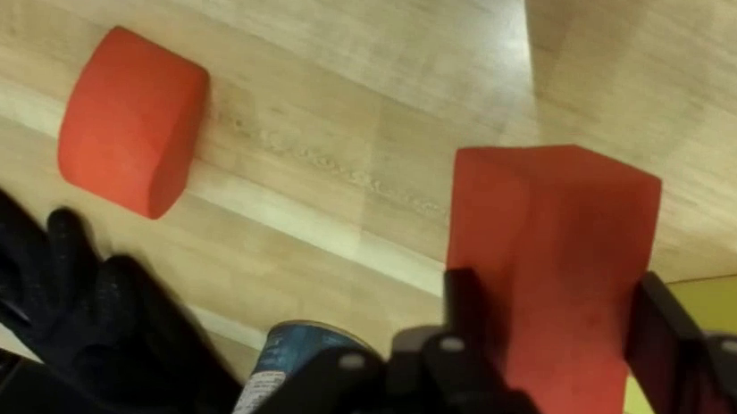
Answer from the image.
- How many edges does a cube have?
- 12 edges
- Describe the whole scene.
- A light wooden surface is seen from above, with a red block with a curved side at the upper left and a black glove at the lower left. At the lower right, a black gripper holds a longer red block close to the camera. The top of a blue can shows at the bottom edge, and part of something yellow is at the right edge.
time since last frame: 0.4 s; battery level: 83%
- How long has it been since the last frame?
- 0.4 s
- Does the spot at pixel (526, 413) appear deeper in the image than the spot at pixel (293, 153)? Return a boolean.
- False
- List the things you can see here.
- Two red blocks, a black glove, a can, a gripper, something yellow
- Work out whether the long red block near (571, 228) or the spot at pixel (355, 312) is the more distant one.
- The spot at pixel (355, 312)
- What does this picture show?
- A black gripper is holding a red block above a wooden surface, with another red block, a black glove and a can nearby.
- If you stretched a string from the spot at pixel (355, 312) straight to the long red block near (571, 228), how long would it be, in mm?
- Roughly 227 millimetres
